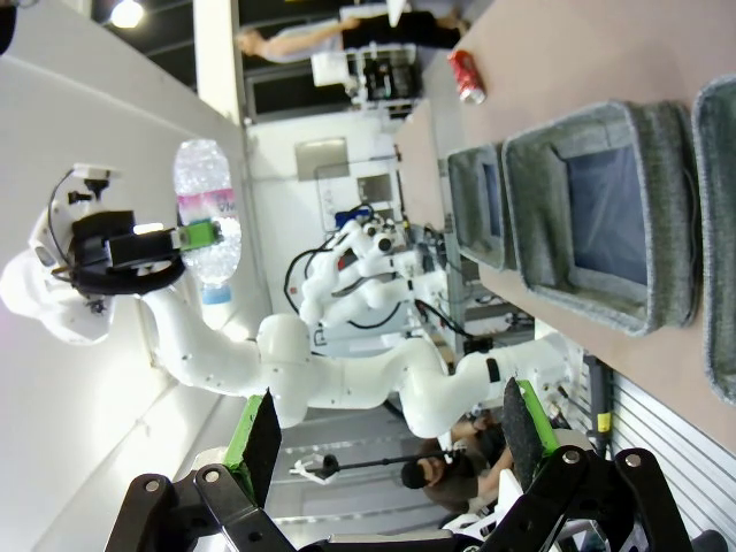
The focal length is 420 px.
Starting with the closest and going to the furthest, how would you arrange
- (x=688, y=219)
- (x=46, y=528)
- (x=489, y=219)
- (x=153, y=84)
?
(x=688, y=219) < (x=489, y=219) < (x=46, y=528) < (x=153, y=84)

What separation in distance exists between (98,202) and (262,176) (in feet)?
19.981

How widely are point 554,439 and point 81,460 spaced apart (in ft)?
7.792

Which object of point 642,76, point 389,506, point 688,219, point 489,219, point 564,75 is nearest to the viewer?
point 688,219

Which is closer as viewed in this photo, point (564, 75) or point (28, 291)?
point (28, 291)

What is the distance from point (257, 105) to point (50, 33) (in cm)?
483.6

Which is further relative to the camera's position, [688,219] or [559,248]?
[559,248]

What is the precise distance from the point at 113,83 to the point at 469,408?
2989 mm

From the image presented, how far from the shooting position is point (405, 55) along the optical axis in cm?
475.0

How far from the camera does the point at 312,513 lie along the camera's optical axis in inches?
135.25

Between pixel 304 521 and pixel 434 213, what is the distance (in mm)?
2954

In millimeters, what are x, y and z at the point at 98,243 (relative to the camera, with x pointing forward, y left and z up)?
(389, 287, 47)

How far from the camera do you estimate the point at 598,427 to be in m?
0.717

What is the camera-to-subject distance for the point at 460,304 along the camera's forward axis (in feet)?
6.227

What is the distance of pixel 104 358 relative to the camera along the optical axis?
2131 millimetres

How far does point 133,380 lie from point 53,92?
184.4cm

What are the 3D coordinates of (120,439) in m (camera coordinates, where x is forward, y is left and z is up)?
(2.114, 1.467, -0.913)

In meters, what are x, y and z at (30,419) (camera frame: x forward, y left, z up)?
(1.412, 1.524, -0.600)

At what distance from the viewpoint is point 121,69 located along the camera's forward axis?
243.0 centimetres

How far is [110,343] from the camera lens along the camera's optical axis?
223.5 centimetres

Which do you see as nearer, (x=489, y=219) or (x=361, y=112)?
(x=489, y=219)

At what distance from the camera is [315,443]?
14.165ft

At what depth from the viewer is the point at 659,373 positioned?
1.285ft
